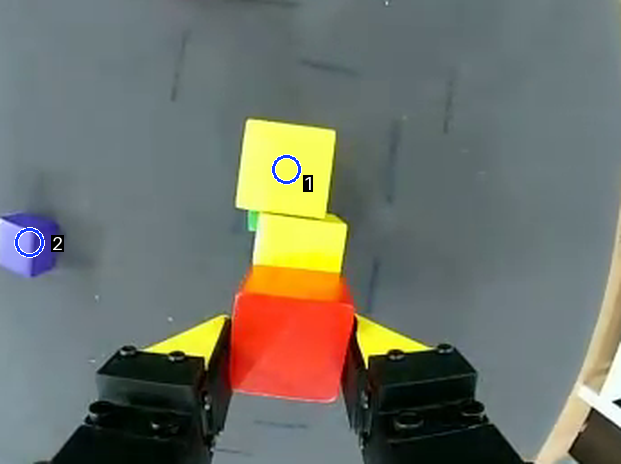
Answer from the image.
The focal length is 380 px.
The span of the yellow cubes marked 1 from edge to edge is three centimetres.
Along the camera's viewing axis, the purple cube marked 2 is seventeen centimetres out.
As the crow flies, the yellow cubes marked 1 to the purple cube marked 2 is sixteen centimetres.
